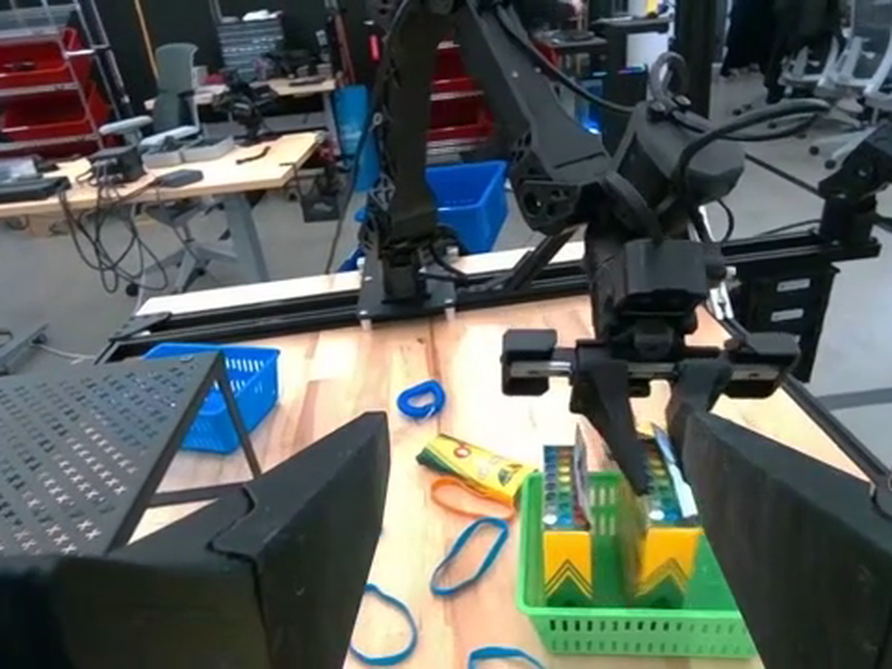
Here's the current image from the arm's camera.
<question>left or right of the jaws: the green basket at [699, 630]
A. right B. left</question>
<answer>A.</answer>
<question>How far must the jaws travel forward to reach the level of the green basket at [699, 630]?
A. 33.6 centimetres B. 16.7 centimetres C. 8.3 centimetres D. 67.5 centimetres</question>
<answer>B.</answer>
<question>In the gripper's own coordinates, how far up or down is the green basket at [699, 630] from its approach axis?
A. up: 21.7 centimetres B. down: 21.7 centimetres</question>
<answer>B.</answer>
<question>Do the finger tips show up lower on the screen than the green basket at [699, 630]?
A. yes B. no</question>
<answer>B.</answer>
